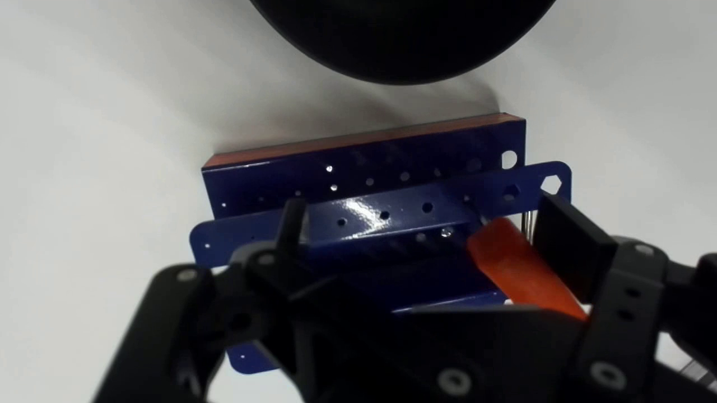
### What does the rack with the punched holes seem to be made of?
It seems to be made of painted sheet metal.

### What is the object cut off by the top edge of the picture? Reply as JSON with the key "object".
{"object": "round black object with a smooth curved edge"}

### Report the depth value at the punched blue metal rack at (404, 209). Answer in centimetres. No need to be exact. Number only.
22

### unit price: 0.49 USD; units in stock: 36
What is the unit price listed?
0.49 USD

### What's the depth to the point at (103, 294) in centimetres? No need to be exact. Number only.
30

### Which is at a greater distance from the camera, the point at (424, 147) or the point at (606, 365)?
point at (424, 147)

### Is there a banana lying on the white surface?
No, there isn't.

